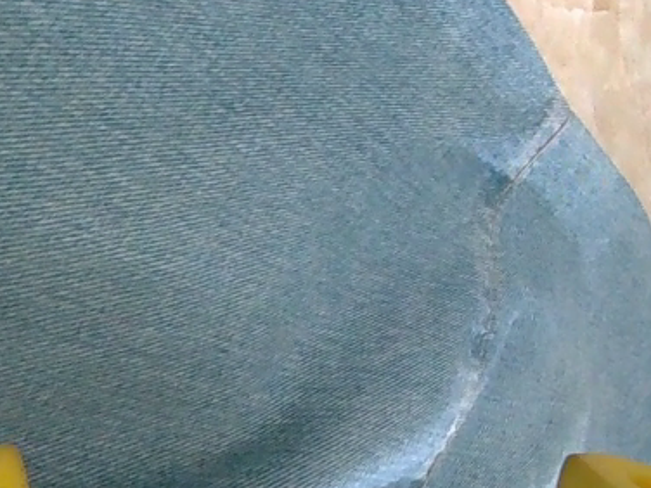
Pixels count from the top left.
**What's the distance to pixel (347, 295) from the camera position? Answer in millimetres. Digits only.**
195

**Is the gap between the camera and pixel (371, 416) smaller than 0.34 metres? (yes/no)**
yes

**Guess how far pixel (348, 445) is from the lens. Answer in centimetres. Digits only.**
18.4

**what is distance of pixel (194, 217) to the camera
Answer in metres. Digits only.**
0.156

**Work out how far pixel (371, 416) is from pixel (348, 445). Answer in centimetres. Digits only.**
1.3

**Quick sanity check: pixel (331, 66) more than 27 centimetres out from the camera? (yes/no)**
no

